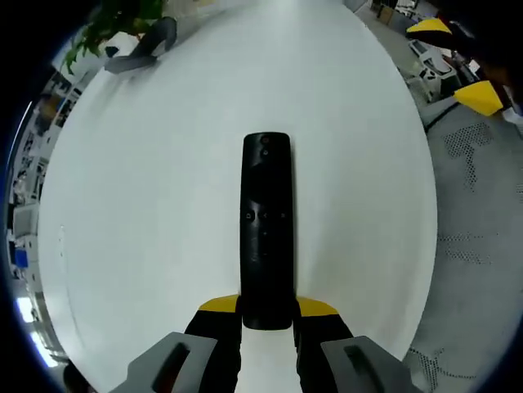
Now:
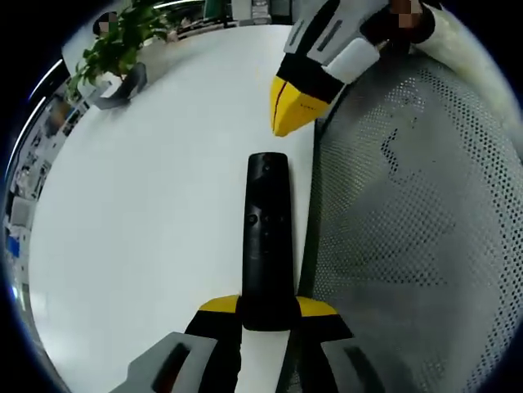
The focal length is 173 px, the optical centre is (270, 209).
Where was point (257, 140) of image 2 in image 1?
[388, 128]
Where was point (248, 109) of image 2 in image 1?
[361, 87]
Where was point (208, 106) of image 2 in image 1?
[309, 70]
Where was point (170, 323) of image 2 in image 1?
hidden
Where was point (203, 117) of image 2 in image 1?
[314, 84]
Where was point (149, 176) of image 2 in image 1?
hidden
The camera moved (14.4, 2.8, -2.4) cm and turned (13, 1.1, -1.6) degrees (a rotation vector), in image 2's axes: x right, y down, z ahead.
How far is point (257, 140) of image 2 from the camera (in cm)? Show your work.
In image 1: (388, 128)
Lens distortion: too large to triangulate
Estimated depth ≈ 18.6 cm
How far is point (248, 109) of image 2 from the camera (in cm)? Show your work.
In image 1: (361, 87)
Lens distortion: too large to triangulate
Estimated depth ≈ 21.0 cm
